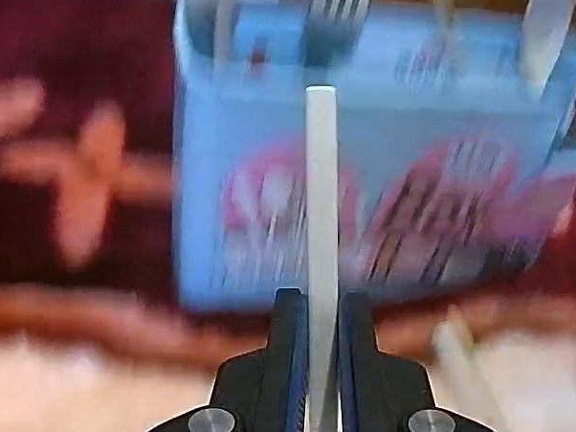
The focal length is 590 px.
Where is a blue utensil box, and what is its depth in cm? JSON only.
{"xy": [460, 170], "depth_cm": 22.7}
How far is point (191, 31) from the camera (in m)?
0.223
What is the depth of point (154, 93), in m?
0.351
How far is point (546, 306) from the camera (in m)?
0.269
